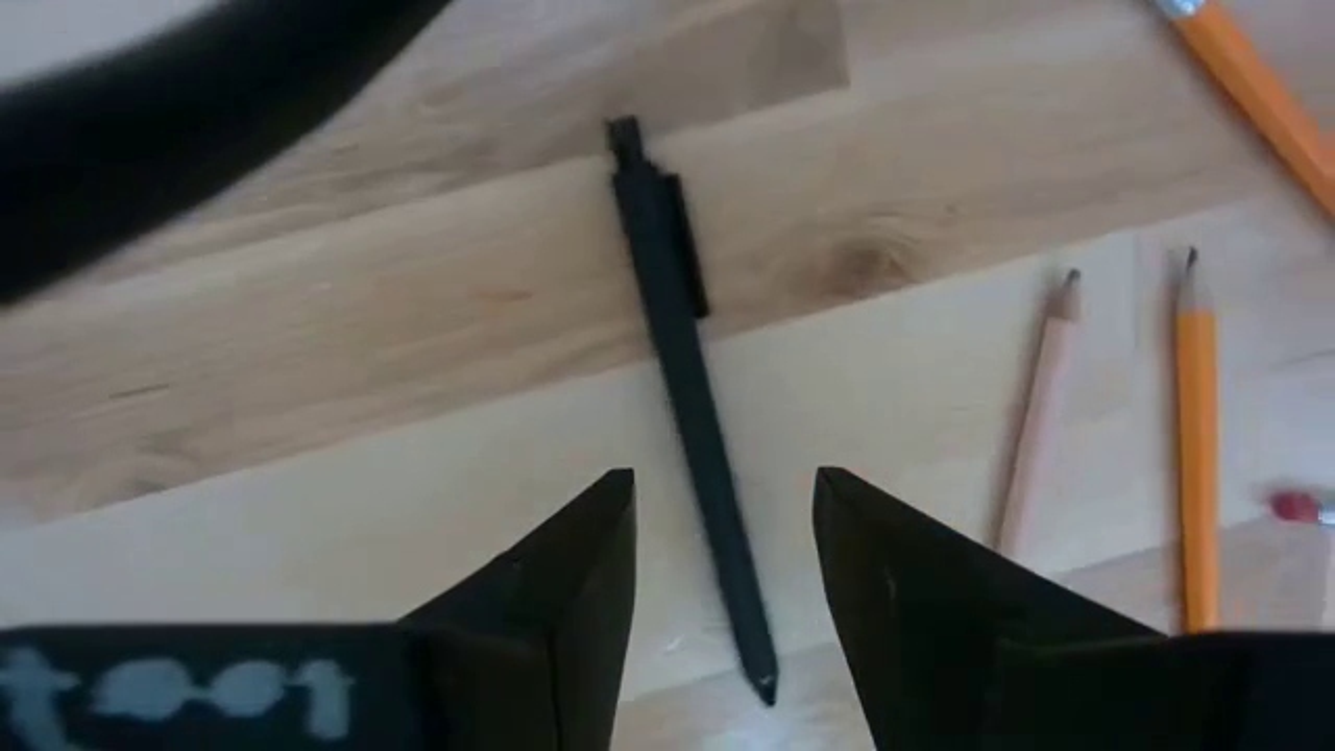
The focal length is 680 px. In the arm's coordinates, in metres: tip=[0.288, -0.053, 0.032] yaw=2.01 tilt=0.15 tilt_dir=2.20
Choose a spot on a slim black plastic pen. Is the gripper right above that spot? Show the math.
Slim black plastic pen: pixel (689, 397)
Where the gripper would land: (689, 409)
Error right in the image ≈ 0.000 m
Error up in the image ≈ 0.002 m
Image right, in the arm's axes = (cos(yaw), sin(yaw)) = (cos(2.01), sin(2.01)) = (-0.425, 0.905)
Image up, in the arm's axes = (-sin(yaw), cos(yaw)) = (-0.905, -0.425)
Move = error right * image right + error up * image up = 0.000 * (-0.425, 0.905) + 0.002 * (-0.905, -0.425) = (-0.002, -0.001) m
Goal = tip + move = (0.288, -0.053) + (-0.002, -0.001) = (0.286, -0.054) m
Distance to move = sqrt((-0.002)^2 + (-0.001)^2) = 0.002 m
Lined up (within 0.02 m)? 0.002 < 0.02, so yes
